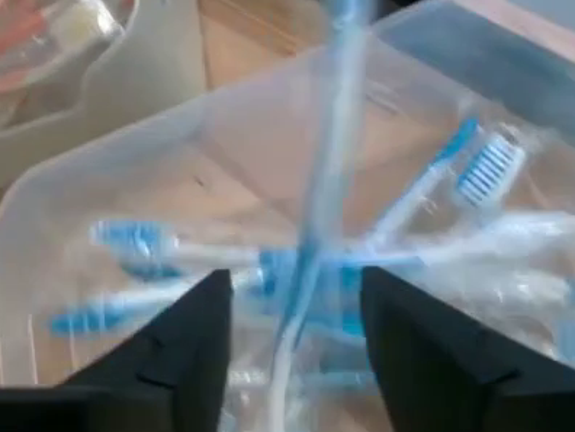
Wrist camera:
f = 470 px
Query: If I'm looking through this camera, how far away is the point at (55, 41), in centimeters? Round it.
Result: 18 centimeters
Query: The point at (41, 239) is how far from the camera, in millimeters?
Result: 169 millimeters
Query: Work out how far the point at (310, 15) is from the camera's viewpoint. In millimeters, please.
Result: 237 millimeters
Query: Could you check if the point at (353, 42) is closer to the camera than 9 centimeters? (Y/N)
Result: N
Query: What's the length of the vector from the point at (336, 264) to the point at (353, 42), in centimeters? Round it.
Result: 12 centimeters
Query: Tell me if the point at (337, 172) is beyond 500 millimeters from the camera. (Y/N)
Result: N
